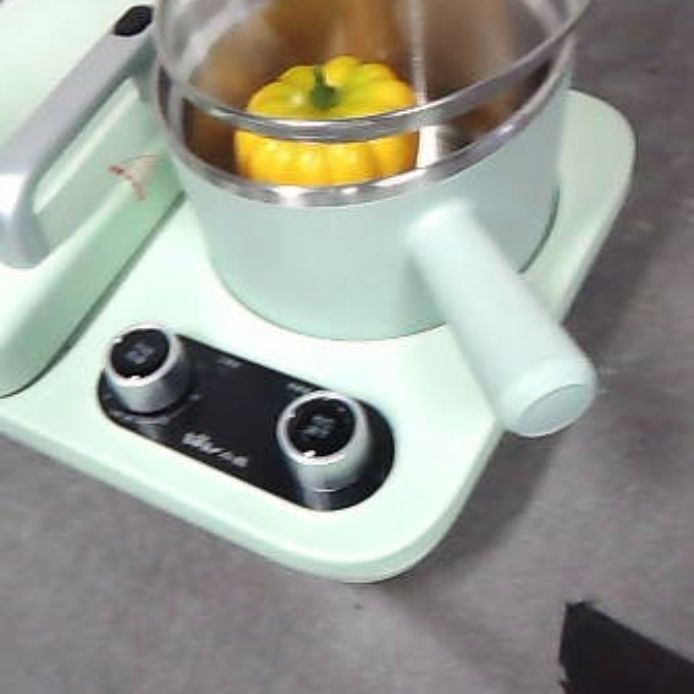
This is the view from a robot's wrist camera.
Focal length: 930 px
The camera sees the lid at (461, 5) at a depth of 366 mm.
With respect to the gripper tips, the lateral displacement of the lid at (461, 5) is 96 mm right.
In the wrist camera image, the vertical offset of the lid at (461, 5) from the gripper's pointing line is 89 mm up.
